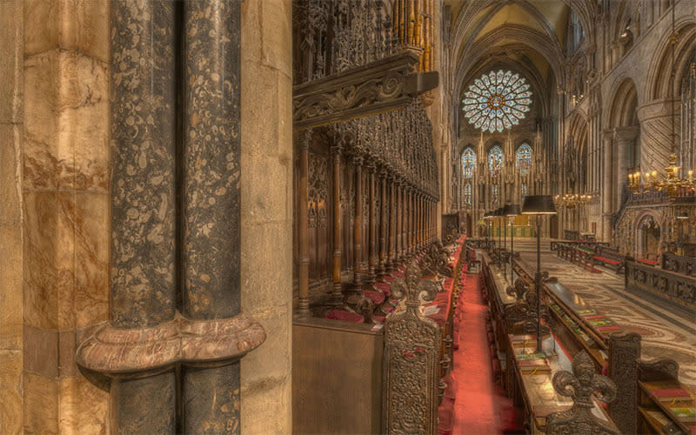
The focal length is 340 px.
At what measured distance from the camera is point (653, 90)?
47.6 feet

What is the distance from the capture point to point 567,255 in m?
16.7

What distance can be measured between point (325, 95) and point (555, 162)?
109ft

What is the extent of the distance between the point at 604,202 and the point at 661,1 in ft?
31.2

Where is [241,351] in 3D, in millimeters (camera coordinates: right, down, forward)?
(-376, 472, 1205)

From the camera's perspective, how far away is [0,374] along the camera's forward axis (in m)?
1.27

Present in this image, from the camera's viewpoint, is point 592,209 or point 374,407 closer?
point 374,407

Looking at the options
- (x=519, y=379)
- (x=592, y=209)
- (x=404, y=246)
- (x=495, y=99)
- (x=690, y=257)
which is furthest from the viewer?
(x=495, y=99)

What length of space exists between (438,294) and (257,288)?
10.6ft

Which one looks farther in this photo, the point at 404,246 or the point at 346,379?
the point at 404,246

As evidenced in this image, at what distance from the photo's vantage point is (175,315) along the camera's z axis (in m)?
1.26

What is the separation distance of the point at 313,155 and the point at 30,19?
2765 millimetres

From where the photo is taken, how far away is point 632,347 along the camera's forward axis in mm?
3004

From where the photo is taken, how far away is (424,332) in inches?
82.8

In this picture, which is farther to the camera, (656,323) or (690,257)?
(690,257)

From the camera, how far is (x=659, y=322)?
6.55 m

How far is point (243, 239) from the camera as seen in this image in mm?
1390

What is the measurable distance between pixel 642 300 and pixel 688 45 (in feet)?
37.4

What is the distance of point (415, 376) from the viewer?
2111mm

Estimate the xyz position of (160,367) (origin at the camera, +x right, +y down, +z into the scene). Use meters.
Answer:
(-0.64, 0.51, 1.16)

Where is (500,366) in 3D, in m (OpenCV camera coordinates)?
(1.99, 1.95, 4.45)

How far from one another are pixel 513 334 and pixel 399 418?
2.32 metres

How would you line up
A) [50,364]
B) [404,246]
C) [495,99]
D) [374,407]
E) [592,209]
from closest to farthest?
[50,364] → [374,407] → [404,246] → [592,209] → [495,99]
